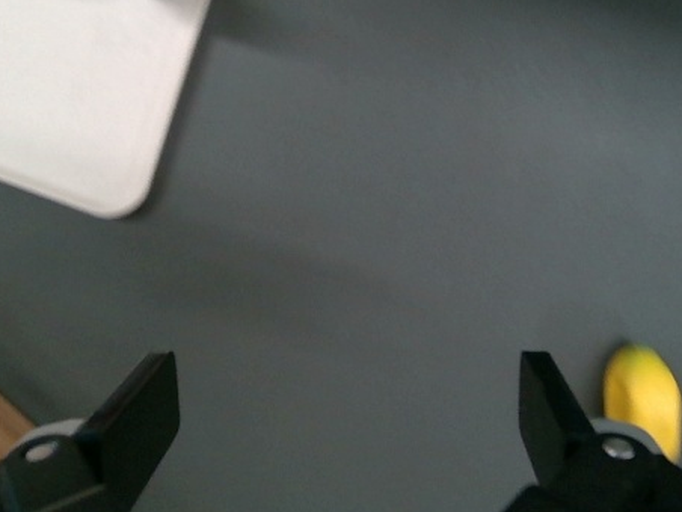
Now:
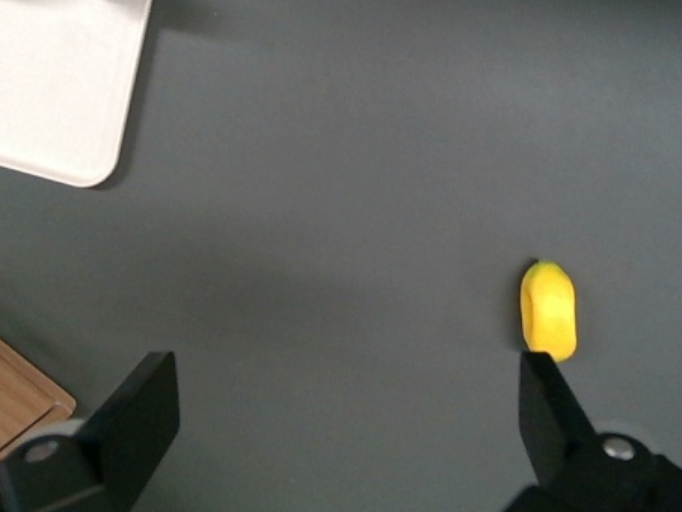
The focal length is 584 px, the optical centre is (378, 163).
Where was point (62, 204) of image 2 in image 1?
[77, 232]
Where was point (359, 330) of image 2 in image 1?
[414, 407]
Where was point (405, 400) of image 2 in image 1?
[459, 492]
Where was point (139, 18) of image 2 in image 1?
[189, 22]
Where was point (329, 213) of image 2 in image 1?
[393, 270]
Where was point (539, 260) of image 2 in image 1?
[633, 343]
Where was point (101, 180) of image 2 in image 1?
[127, 210]
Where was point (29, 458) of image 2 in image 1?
on the gripper
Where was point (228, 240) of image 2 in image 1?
[271, 291]
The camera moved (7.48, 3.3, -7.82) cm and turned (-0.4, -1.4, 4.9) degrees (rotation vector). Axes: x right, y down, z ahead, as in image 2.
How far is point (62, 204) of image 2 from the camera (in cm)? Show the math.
Match in image 1: (77, 232)
Lens distortion: small
Corrected for the turn = (77, 232) rotated by (0.4, 1.4, -4.9) degrees = (102, 252)
Parallax in y = 252 - 204 = 48 px
Pixels from centre = 252 - 163 = 89 px
Depth = (focal length · move down - pixels from centre · move ahead) / parallax = (584 · 3.3 - 89 · (-7.82)) / 48 = (1927.2 - (-695.98)) / 48 = 2623.18 / 48 = 54.6 cm
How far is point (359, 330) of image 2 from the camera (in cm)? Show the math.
Match in image 1: (414, 407)
Lens distortion: small
Corrected for the turn = (414, 407) rotated by (0.4, 1.4, -4.9) degrees = (449, 398)
Parallax in x = 449 - 359 = 90 px
Pixels from centre = 449 - 378 = 71 px
Depth = (focal length · move right - pixels from centre · move ahead) / parallax = (584 · 7.48 - 71 · (-7.82)) / 90 = (4368.32 - (-555.22)) / 90 = 4923.54 / 90 = 54.7 cm
